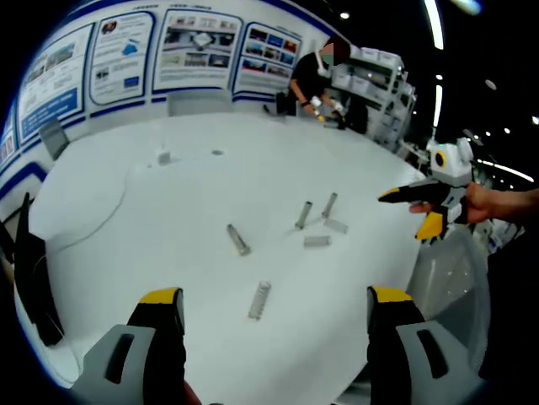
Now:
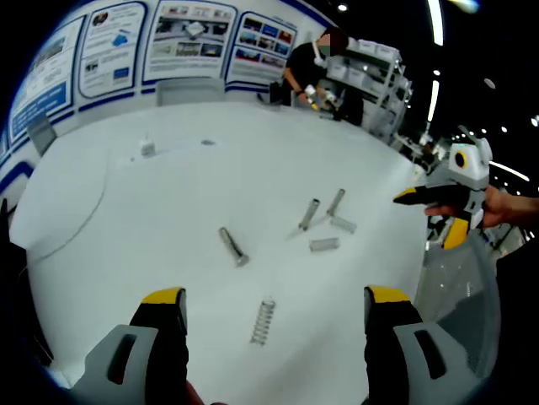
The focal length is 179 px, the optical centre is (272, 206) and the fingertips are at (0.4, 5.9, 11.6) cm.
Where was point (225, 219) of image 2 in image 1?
[232, 218]
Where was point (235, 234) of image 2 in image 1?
[240, 229]
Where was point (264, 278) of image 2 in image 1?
[263, 266]
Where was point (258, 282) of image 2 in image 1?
[259, 270]
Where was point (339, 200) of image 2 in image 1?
[332, 203]
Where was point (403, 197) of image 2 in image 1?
[387, 196]
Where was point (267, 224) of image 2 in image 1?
[268, 223]
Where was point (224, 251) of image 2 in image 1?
[230, 243]
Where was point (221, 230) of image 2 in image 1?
[229, 227]
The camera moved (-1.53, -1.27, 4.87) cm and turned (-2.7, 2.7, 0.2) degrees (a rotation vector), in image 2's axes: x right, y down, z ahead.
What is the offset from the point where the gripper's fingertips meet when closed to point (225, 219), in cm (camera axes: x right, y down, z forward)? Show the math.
Match in image 1: (232, 218)
Lens distortion: small
Without the rotation = (232, 218) rotated by (2.7, -2.7, -0.2) degrees = (223, 210)
Disparity in y = 210 - 219 = -9 px, too small to triangulate
Depth by eye ≈ 26.5 cm
Right of the camera ≈ -7.2 cm
Down from the camera ≈ 2.0 cm
Offset = (right, down, depth) - fingertips = (-7.2, 2.0, 26.5) - (0.4, 5.9, 11.6) = (-7.6, -3.9, 14.9) cm
Would closing now pinch that exact spot? no
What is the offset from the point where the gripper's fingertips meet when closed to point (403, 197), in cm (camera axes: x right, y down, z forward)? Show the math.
Match in image 1: (387, 196)
Lens distortion: too large to triangulate
Depth by eye ≈ 24.7 cm
Right of the camera ≈ 22.5 cm
Down from the camera ≈ -1.5 cm
Offset = (right, down, depth) - fingertips = (22.5, -1.5, 24.7) - (0.4, 5.9, 11.6) = (22.1, -7.4, 13.1) cm
Would closing now pinch that exact spot? no
